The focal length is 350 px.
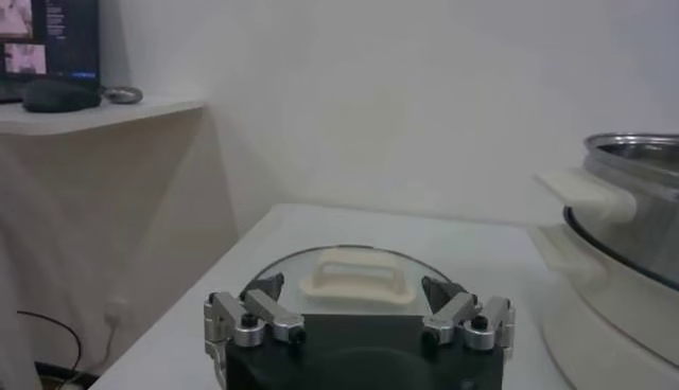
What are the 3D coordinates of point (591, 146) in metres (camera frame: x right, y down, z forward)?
(0.218, -0.043, 0.301)

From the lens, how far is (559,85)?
57.9 centimetres

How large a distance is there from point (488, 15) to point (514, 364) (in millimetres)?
520

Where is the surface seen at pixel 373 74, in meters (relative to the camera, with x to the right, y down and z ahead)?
(0.060, -0.221, 0.635)

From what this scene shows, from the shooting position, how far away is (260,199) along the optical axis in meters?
0.77

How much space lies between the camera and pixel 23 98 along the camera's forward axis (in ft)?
1.56

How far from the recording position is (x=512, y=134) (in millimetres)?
618

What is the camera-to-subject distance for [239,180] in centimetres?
76.2

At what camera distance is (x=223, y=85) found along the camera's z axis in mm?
699

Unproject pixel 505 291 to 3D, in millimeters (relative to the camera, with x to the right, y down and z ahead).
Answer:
(220, 128, 466)

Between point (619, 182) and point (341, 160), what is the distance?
19.22 inches

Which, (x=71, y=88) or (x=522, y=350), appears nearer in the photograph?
(x=522, y=350)

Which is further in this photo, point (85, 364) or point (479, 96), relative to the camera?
point (85, 364)

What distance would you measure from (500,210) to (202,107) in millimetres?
631

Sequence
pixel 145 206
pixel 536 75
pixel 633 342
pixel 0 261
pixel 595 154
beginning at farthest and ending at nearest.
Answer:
pixel 0 261 → pixel 145 206 → pixel 536 75 → pixel 595 154 → pixel 633 342

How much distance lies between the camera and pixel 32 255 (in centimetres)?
97.6

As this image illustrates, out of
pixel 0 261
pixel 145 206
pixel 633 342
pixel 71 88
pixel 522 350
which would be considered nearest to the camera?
pixel 633 342

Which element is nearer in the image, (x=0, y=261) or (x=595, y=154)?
(x=595, y=154)

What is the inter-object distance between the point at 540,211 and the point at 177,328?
626 millimetres

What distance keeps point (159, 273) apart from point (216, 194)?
0.993ft

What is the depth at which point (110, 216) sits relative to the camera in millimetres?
869

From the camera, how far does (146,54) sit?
27.94 inches

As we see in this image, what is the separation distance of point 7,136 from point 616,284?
120.1cm
